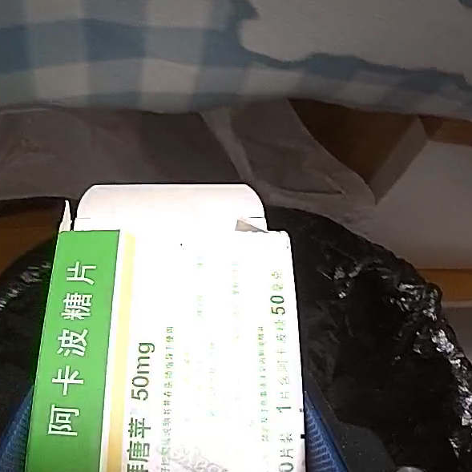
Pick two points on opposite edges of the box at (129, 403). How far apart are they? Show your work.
Physical size ~ 5.9 cm
Endpoints: (33, 403), (301, 403)
Size in pixels = 301 - 33 = 268 px
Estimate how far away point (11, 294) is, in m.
0.22
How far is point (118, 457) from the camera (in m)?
0.10
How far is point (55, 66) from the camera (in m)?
0.12
